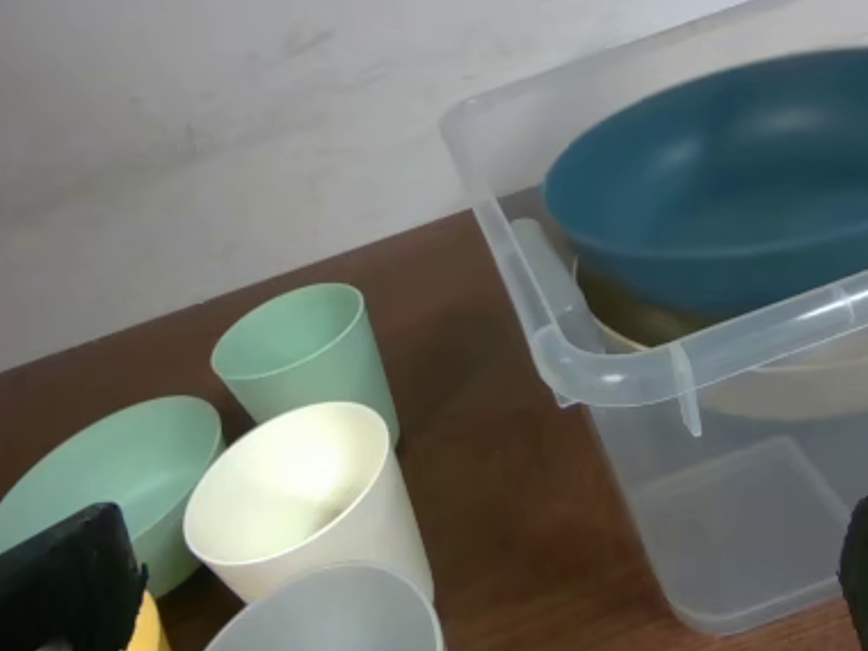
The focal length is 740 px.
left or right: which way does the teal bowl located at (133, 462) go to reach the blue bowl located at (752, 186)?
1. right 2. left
1.

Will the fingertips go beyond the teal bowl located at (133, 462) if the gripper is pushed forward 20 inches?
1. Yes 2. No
1.

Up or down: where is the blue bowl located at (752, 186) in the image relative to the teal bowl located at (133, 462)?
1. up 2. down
1.

